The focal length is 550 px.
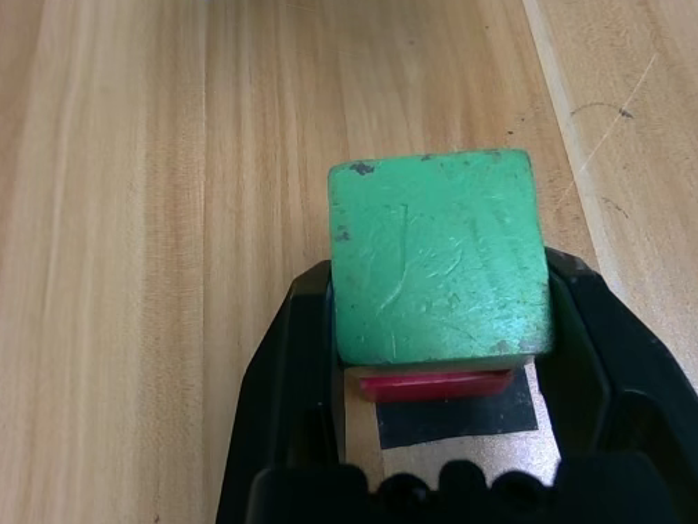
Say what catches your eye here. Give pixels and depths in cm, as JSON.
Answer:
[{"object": "green block", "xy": [440, 256], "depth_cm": 10.4}]

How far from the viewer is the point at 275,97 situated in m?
0.222

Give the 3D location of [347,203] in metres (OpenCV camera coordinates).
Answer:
(0.000, -0.012, 0.108)

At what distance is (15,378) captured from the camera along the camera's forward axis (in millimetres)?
193

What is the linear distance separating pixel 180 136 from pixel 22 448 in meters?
0.125

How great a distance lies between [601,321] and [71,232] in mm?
192

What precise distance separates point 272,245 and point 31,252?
9.4 centimetres

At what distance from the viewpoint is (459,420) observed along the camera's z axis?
0.171 metres

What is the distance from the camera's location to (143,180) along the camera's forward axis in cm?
21.5

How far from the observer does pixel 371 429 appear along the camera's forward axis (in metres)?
0.173

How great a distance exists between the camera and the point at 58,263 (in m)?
0.206

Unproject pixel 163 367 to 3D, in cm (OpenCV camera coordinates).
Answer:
(-6.3, 3.6, 18.8)

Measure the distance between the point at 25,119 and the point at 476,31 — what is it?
0.633 feet

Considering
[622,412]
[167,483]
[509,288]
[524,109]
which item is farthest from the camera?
[524,109]

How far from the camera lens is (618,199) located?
0.191 meters

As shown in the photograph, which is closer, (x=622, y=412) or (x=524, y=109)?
(x=622, y=412)

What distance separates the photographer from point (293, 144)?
0.214m

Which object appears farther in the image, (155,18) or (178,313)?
(155,18)
